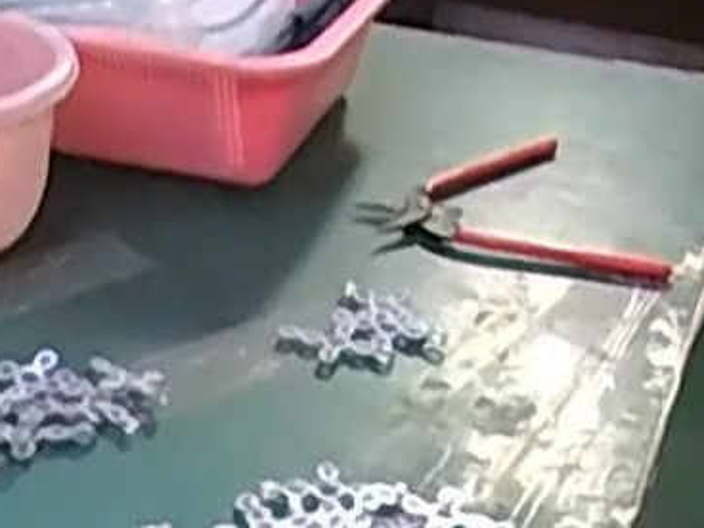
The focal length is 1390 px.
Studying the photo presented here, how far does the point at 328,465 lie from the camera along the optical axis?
489 millimetres

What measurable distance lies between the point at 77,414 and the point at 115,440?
19 millimetres

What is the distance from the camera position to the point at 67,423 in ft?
1.67

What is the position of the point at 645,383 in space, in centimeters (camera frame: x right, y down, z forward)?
(11.7, 4.8, 55.9)

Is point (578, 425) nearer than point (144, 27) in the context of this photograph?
Yes

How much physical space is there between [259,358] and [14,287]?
0.12 metres

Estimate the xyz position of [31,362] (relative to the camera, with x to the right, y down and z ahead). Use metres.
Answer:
(-0.125, 0.038, 0.535)

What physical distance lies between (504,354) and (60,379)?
177 millimetres

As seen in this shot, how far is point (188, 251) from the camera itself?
2.072ft

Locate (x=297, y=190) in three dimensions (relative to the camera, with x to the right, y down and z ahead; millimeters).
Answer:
(-27, -37, 695)

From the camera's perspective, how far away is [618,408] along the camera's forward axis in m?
0.54

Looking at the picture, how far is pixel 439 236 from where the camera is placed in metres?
0.65

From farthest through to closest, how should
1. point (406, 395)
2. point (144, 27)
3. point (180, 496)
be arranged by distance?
point (144, 27) → point (406, 395) → point (180, 496)

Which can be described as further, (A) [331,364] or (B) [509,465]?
(A) [331,364]

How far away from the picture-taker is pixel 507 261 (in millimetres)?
642

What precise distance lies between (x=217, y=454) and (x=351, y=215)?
7.70 inches

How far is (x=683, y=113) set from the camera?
0.79 metres

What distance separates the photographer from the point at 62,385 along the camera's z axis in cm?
52.5

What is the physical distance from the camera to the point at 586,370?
1.850ft

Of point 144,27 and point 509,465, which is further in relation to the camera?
point 144,27

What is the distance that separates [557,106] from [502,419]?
0.33m

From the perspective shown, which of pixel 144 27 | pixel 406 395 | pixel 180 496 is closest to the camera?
pixel 180 496

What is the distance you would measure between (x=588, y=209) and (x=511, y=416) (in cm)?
20.3
